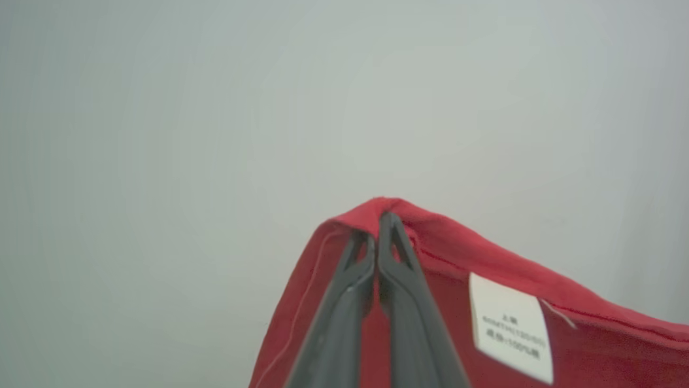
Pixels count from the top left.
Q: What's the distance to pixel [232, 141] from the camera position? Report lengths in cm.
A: 43.7 centimeters
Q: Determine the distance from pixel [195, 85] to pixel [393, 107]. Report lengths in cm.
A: 27.2 centimeters
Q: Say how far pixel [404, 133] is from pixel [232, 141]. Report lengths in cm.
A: 24.6 centimeters
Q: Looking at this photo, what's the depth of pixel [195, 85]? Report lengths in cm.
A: 42.5 centimeters
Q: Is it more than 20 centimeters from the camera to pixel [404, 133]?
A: yep
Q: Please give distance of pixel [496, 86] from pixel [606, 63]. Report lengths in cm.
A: 22.9 centimeters
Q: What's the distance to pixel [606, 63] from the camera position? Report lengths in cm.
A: 52.7 centimeters
